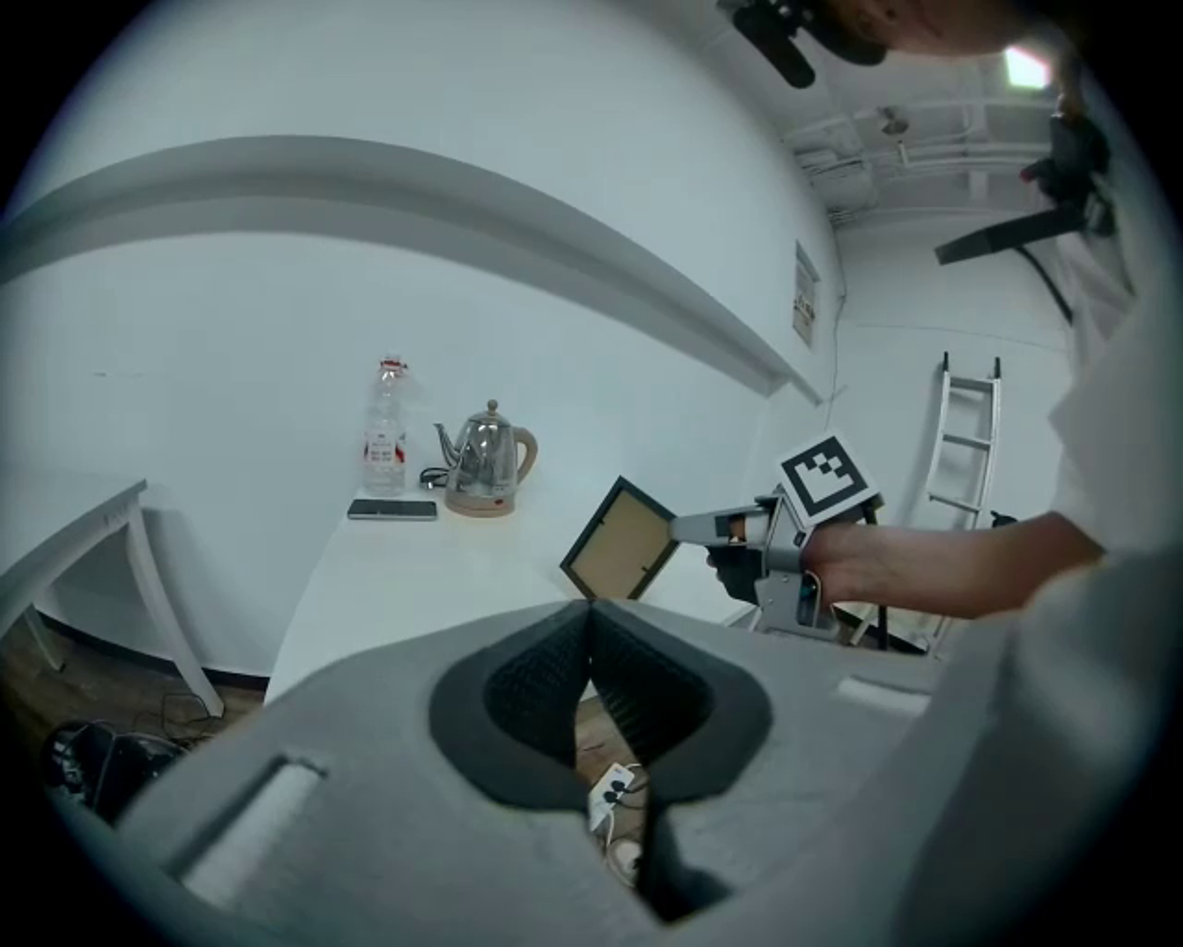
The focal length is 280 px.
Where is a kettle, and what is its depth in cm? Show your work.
Pixel: (487, 472)
Edge pixels: (483, 412), (497, 515)
Apparent size = √((497 − 483)² + (515 − 412)²) = 104 px
Actual size ≈ 21.9 cm
Depth = focal length × actual size / apparent size = 280 × 21.9 / 104 = 59.0 cm
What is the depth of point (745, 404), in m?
1.293
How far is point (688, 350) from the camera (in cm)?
100.6
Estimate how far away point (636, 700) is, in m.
0.076
